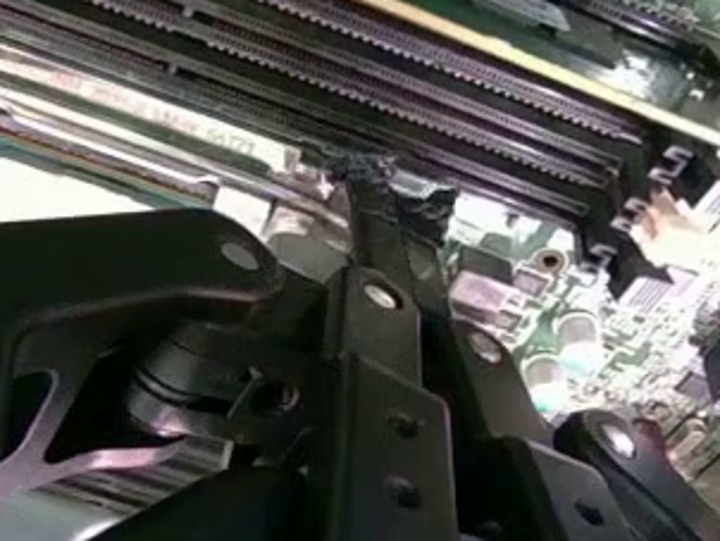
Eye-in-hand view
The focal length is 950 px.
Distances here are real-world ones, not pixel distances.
The estimated distance from pixel (25,341) to pixel (203,182) is 7.9 cm.
As the crow flies, pixel (287,101) to pixel (122,1) is 2.9 cm.
From where the picture was taken, pixel (611,341) is about 18.4 cm away.
